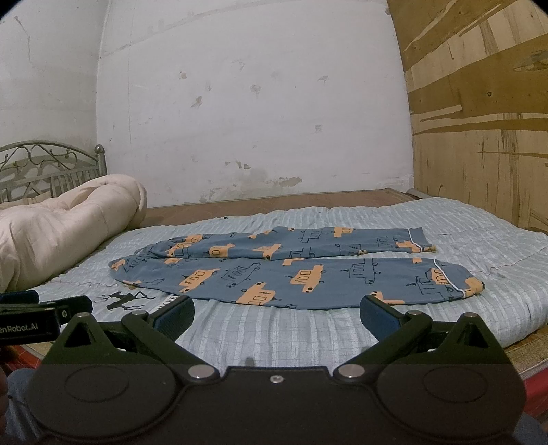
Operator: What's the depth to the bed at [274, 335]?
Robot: 9.2 inches
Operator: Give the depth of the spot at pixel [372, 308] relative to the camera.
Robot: 4.4 inches
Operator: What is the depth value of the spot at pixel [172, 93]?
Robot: 57.9 inches
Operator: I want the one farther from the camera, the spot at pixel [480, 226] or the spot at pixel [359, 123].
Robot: The spot at pixel [359, 123]
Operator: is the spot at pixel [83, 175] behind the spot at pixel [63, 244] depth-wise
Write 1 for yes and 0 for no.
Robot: 1
